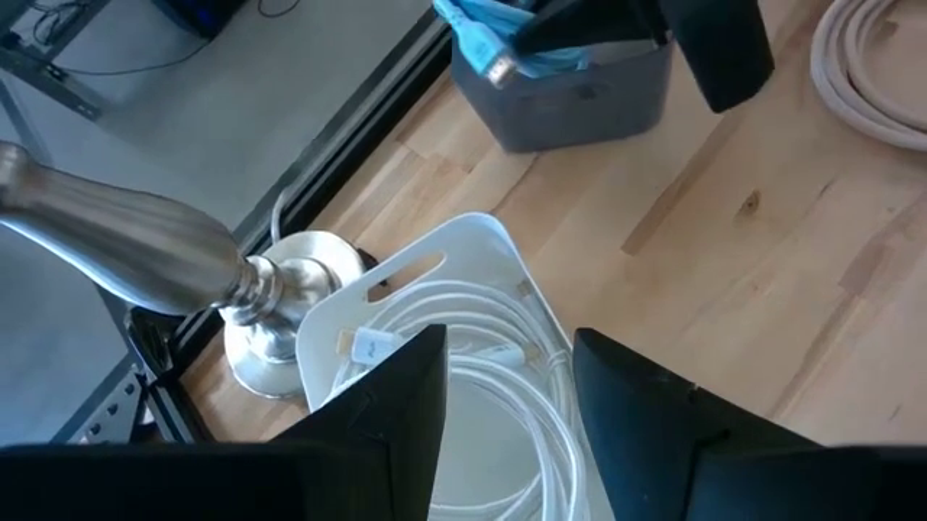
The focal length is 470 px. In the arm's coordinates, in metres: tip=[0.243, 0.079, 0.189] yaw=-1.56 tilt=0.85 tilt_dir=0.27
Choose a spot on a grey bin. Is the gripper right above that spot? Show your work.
Grey bin: pixel (590, 106)
Going straight down, the gripper lands at: (568, 422)
Error right in the image ≈ 0.032 m
Error up in the image ≈ 0.195 m
Image right, in the arm's axes = (cos(yaw), sin(yaw)) = (cos(-1.56), sin(-1.56)) = (0.011, -1.000)
Image up, in the arm's axes = (-sin(yaw), cos(yaw)) = (1.000, 0.011)
Move = error right × image right + error up × image up = 0.032 × (0.011, -1.000) + 0.195 × (1.000, 0.011) = (0.195, -0.030) m
Target = tip + move = (0.243, 0.079) + (0.195, -0.030) = (0.438, 0.049) m
Length of the move = √(0.195² + (-0.030)²) = 0.197 m
Lined up (within 0.02 m)? 0.197 ≥ 0.02, so no
